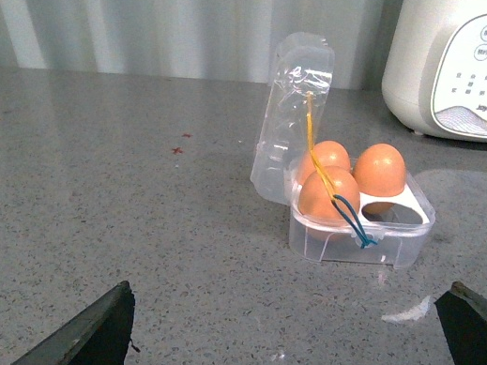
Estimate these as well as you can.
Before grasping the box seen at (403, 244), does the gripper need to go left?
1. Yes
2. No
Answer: 2
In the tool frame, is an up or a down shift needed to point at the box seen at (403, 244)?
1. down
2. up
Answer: 1
